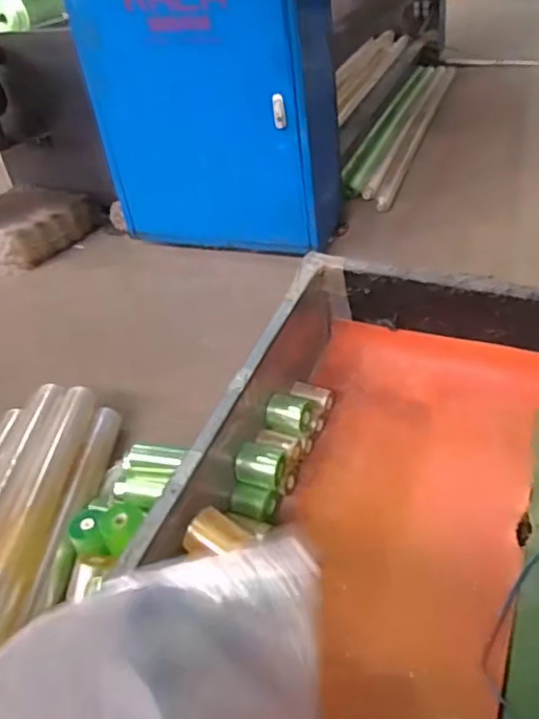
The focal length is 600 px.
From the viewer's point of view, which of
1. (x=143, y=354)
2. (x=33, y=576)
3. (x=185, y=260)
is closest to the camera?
(x=33, y=576)

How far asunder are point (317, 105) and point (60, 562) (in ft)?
4.268

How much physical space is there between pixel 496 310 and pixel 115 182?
129.7 cm

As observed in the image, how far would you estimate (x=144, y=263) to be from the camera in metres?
2.057

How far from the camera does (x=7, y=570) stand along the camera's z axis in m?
1.012

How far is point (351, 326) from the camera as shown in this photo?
1263 mm

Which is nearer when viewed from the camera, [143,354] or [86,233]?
[143,354]

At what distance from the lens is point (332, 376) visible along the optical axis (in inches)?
50.53

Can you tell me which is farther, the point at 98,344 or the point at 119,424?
the point at 98,344

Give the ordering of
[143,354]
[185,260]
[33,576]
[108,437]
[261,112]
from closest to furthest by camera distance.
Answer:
[33,576] → [108,437] → [261,112] → [143,354] → [185,260]

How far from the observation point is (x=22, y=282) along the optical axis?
1995mm

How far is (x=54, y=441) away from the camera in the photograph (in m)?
1.223

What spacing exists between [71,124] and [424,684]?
6.853 feet

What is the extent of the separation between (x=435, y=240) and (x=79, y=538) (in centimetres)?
131.3

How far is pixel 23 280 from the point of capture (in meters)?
2.000

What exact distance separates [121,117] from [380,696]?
1.564 meters

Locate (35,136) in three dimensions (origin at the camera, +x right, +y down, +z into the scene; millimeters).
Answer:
(-851, -809, 2172)

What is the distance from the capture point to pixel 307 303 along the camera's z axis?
120.9 centimetres

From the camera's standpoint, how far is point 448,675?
0.873 meters

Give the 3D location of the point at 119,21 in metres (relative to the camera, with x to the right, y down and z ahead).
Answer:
(-0.396, -0.885, 1.527)

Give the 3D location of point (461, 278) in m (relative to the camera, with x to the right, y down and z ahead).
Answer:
(0.351, -0.148, 1.076)

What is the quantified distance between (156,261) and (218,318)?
40.3 cm

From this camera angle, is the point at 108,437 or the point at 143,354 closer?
the point at 108,437
